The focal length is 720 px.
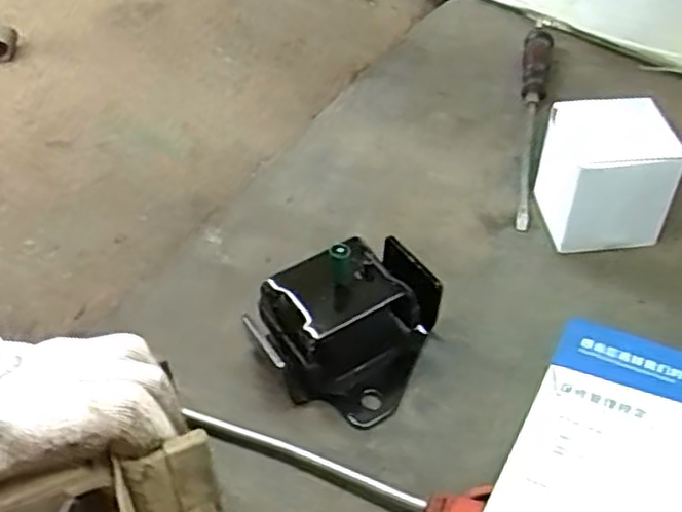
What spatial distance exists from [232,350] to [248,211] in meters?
0.128

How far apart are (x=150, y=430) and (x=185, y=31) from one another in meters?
0.605

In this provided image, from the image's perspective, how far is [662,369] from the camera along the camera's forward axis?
0.420 m

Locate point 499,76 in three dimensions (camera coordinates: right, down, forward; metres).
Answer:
(0.143, -0.161, 0.645)

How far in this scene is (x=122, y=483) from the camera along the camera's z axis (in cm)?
28.8

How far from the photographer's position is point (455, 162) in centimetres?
56.7

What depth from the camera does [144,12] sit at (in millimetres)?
829

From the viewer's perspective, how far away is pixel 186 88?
71.0cm

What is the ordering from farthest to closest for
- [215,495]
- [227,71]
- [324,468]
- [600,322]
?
[227,71] → [600,322] → [324,468] → [215,495]

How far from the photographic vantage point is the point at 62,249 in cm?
54.0

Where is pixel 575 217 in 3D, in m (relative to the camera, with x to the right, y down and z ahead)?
(0.153, -0.025, 0.468)

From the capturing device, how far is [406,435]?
40.0cm

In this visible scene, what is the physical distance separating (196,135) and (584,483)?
443 millimetres

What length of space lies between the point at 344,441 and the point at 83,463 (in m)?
0.154

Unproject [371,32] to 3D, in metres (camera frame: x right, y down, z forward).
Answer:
(0.032, -0.235, 0.755)

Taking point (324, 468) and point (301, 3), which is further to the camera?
point (301, 3)

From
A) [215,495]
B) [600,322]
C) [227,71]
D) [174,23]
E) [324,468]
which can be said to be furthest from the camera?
[174,23]

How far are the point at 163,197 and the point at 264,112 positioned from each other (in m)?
0.140

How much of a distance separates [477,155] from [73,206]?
32.8cm

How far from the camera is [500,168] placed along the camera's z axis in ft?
1.832

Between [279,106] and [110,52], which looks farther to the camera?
[110,52]

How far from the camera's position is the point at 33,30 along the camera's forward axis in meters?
0.814

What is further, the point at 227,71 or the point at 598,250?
the point at 227,71
